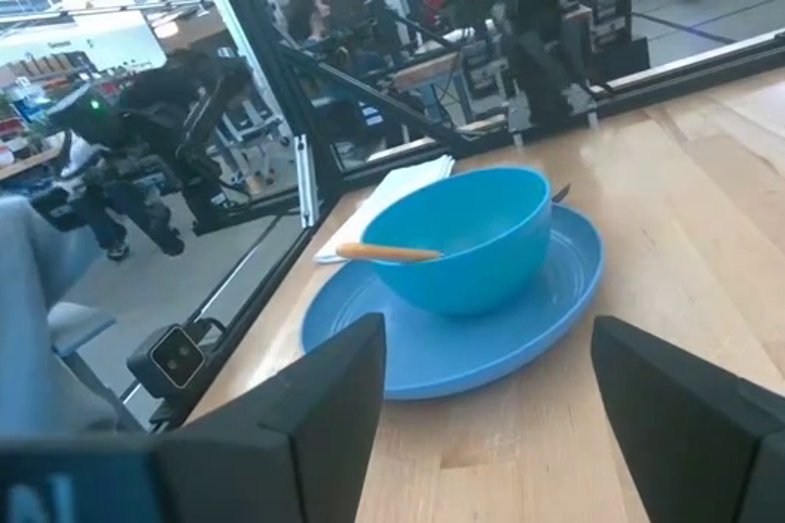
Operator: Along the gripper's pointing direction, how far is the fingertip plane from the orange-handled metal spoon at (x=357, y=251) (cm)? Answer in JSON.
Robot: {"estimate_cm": 15.6}
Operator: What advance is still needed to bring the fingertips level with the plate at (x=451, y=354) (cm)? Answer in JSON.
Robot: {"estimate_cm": 20.7}
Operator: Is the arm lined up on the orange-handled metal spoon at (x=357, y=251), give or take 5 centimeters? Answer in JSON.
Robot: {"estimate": false}
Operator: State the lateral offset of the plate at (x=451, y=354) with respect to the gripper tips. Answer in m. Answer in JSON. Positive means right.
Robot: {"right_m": -0.012}
